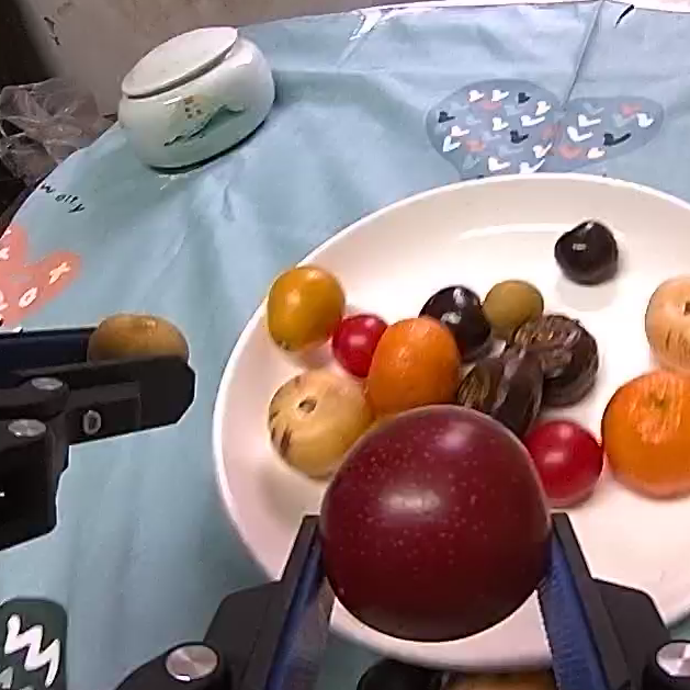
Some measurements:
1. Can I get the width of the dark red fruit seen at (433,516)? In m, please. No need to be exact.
about 0.04 metres
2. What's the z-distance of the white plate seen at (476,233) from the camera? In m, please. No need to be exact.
about 0.36 metres
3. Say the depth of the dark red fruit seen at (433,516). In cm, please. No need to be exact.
about 10 centimetres
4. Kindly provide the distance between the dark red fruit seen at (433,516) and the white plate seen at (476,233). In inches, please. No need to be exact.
about 11 inches
